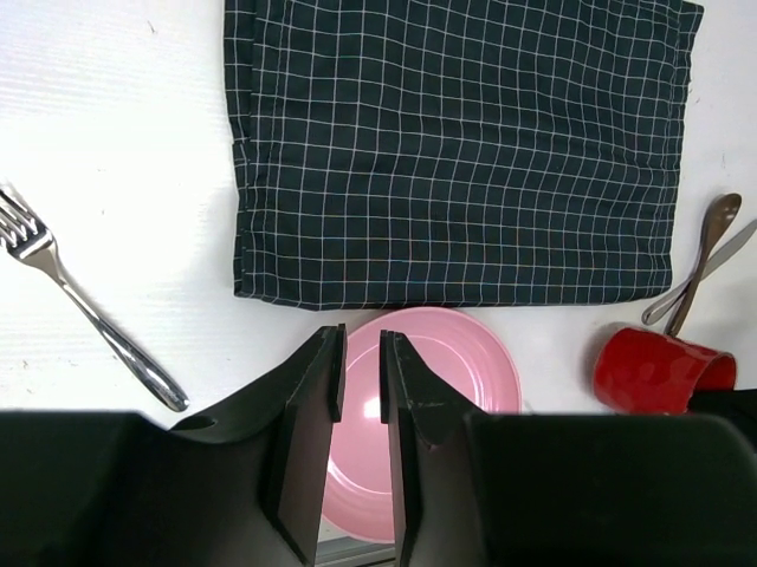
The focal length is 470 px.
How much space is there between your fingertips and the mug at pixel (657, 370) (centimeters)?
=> approx. 34.9 cm
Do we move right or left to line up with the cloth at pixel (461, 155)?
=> right
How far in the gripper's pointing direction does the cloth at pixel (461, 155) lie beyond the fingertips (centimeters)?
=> approx. 23.4 cm
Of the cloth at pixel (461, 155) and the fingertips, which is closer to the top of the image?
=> the cloth at pixel (461, 155)
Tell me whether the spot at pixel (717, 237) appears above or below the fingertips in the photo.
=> above
